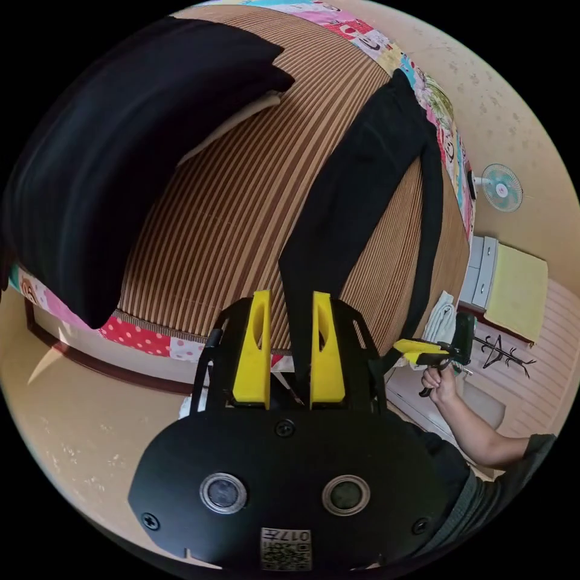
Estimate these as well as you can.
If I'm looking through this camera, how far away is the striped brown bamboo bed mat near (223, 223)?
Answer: Approximately 17.7 cm.
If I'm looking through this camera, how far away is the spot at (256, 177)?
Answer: Approximately 17.4 cm.
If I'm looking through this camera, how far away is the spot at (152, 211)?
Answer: Approximately 13.6 cm.
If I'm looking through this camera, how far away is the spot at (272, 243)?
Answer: Approximately 21.0 cm.
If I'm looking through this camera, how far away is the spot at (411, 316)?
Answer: Approximately 43.8 cm.
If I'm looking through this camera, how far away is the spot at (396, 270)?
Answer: Approximately 35.9 cm.
